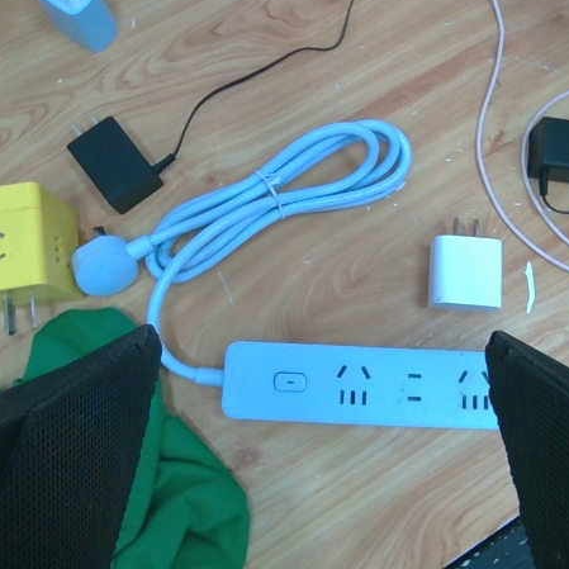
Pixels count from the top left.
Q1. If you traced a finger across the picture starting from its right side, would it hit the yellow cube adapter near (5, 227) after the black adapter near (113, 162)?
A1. Yes

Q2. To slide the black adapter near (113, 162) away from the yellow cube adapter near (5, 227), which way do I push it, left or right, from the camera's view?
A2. Right

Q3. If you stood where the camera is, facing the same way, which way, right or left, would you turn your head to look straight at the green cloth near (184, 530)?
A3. Left

